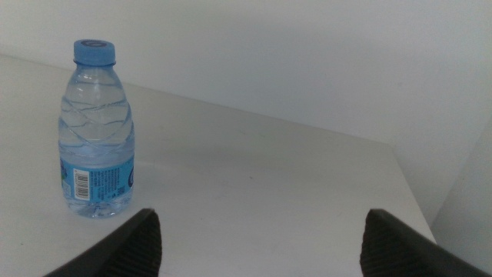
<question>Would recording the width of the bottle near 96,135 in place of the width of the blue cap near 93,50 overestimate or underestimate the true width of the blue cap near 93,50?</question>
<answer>overestimate</answer>
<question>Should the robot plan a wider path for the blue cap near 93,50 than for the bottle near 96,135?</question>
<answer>no</answer>
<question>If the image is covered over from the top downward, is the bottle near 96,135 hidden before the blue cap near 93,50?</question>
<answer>no</answer>
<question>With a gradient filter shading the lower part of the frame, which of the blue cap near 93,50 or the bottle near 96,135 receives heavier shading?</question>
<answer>the bottle</answer>
